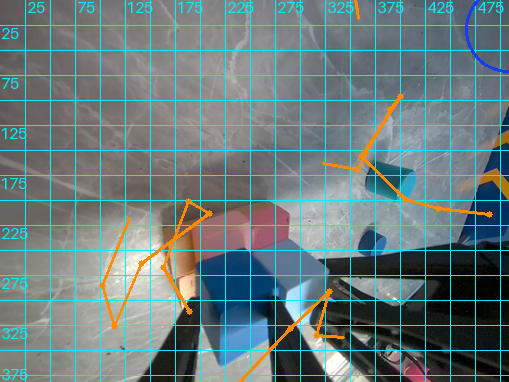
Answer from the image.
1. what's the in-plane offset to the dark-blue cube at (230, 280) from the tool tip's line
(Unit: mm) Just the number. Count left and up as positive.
1, 9
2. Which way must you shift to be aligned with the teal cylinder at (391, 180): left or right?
right
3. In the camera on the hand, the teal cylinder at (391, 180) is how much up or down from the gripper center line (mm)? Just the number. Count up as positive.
4
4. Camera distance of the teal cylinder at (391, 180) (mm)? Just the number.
198
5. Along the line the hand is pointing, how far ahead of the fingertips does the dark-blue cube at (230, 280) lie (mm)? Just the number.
8
